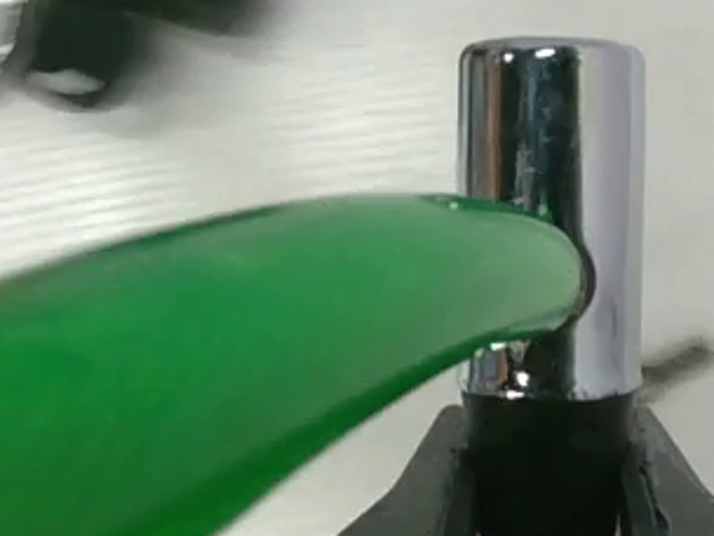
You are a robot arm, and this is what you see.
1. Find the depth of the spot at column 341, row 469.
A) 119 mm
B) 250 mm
B
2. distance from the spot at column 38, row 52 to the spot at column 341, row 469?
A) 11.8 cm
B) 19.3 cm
A
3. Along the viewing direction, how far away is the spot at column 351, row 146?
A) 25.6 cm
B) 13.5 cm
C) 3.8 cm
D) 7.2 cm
A
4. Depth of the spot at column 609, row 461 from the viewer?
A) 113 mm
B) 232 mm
A
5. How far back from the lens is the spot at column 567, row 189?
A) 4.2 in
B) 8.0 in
A
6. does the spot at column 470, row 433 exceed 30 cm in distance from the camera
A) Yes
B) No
B
